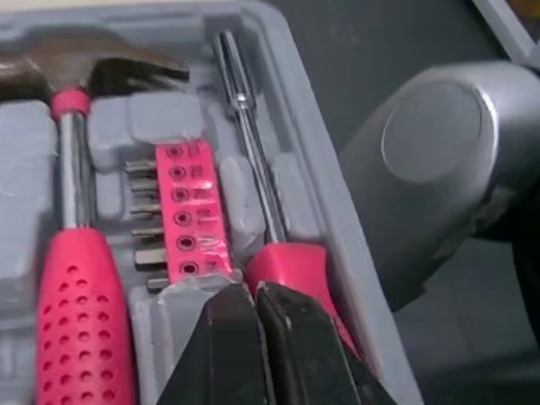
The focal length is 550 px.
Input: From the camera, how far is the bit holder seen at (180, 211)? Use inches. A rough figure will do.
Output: 6 inches.
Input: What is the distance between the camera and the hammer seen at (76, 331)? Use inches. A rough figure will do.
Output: 5 inches.
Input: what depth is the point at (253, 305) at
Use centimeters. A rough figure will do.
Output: 8 centimeters.
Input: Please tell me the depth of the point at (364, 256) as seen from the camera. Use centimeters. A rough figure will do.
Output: 14 centimeters.
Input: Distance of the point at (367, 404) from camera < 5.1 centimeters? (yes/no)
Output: No.
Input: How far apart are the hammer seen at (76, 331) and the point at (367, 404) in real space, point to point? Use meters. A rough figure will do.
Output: 0.08 meters.
